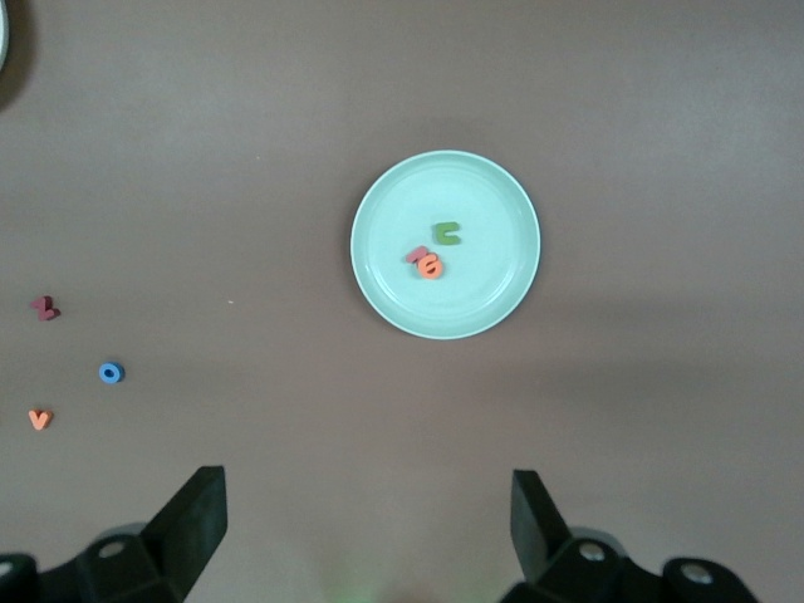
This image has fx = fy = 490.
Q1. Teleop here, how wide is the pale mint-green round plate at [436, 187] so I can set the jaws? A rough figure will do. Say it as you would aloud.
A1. Twenty centimetres

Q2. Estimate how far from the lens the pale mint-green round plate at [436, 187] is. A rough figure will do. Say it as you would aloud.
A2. Fifty-one centimetres

